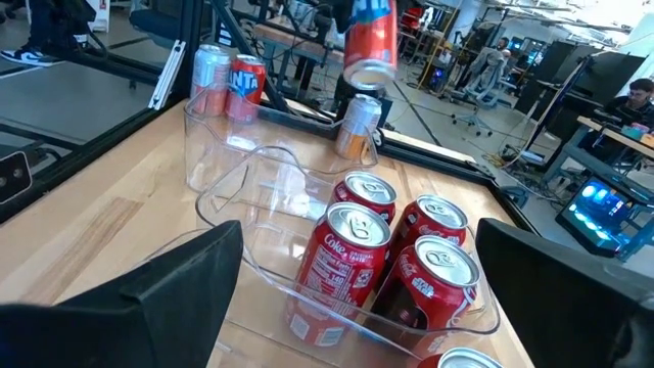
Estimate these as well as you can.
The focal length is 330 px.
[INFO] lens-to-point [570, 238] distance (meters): 3.16
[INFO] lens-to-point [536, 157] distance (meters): 4.04
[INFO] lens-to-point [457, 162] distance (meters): 0.87
